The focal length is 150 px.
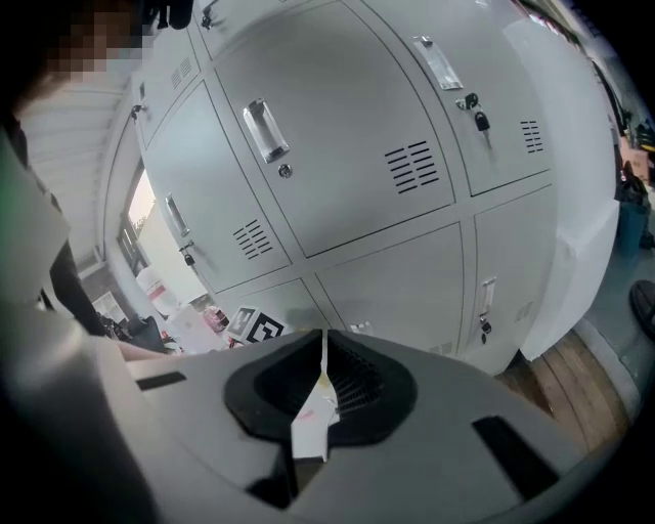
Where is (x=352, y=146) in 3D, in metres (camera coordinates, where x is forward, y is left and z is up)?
(0.188, -0.034, 0.153)

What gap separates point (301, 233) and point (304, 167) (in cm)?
10.4

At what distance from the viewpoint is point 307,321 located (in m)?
0.338

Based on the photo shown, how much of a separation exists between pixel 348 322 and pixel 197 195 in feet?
1.369

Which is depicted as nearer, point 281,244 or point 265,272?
point 281,244

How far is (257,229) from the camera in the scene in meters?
0.261

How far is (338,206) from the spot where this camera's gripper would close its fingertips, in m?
0.178

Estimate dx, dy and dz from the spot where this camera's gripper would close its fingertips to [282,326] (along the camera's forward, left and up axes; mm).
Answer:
(154, 75, -74)

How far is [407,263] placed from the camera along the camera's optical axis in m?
0.247

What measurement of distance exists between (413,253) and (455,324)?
0.237 metres

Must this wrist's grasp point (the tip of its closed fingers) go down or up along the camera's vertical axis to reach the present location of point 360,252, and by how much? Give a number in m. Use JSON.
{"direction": "up", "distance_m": 0.061}

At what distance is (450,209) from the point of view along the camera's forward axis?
0.654 feet

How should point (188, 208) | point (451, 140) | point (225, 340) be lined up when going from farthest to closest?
point (225, 340) > point (188, 208) > point (451, 140)

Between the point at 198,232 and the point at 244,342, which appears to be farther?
the point at 198,232

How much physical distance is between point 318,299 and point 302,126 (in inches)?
11.80

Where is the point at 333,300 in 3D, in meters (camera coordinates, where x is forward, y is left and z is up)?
(0.301, -0.010, -0.087)

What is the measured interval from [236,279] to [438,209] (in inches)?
16.28

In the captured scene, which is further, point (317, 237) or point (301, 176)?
point (317, 237)

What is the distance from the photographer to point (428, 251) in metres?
0.233

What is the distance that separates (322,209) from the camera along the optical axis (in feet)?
0.760

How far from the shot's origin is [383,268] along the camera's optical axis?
0.257 m

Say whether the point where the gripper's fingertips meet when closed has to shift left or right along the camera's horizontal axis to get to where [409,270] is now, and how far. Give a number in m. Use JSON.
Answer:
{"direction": "right", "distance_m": 0.149}

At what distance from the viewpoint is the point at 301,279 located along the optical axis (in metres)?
0.292

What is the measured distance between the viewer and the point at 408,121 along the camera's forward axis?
0.160m

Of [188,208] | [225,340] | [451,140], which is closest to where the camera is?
[451,140]

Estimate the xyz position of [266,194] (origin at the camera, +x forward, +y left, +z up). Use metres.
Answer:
(0.233, 0.100, 0.101)

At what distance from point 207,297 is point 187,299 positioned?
1.696ft
